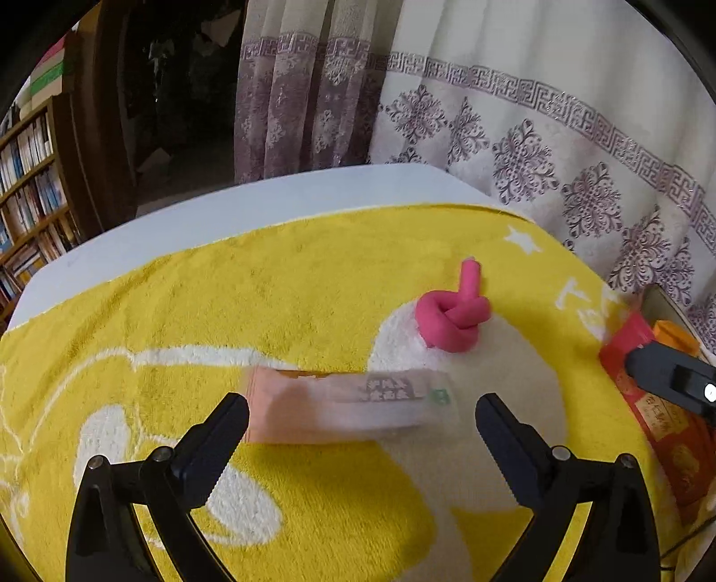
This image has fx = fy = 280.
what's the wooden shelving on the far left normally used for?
storing books

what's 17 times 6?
102

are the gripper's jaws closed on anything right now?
no, they're open

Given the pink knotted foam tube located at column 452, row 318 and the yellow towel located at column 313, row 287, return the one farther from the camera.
the yellow towel

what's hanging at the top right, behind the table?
It's a pale curtain with a dark floral pattern and a patterned border.

